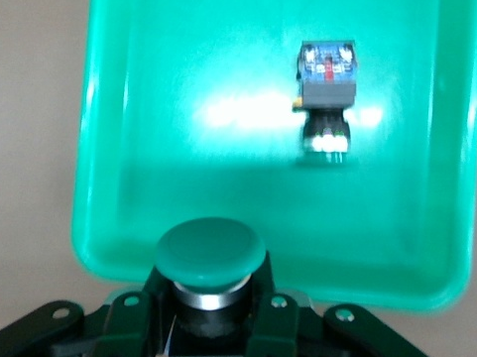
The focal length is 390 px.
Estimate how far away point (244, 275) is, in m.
0.125
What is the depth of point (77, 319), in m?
0.109
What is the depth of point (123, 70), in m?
0.269
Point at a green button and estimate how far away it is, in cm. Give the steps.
Pixel: (210, 252)
Edges: (157, 253), (265, 253)
Span in the image = 265 - 157 = 108 px
Real span: about 3.8 cm
Distance from the camera = focal length * real span / span in the image = 390 * 3.8 / 108 = 13.7 cm
